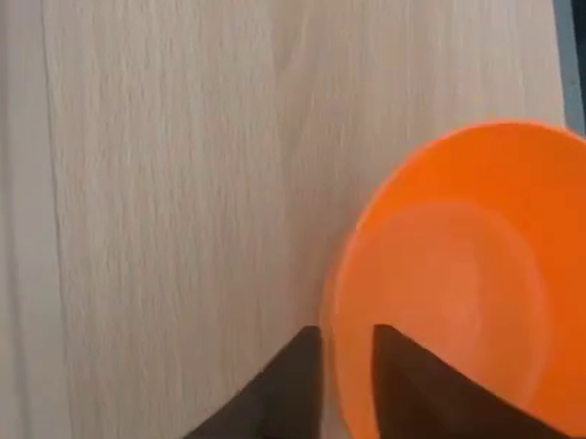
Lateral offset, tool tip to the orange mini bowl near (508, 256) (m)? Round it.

Around 0.06 metres to the right.

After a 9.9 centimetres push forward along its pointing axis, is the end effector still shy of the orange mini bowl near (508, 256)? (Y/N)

N

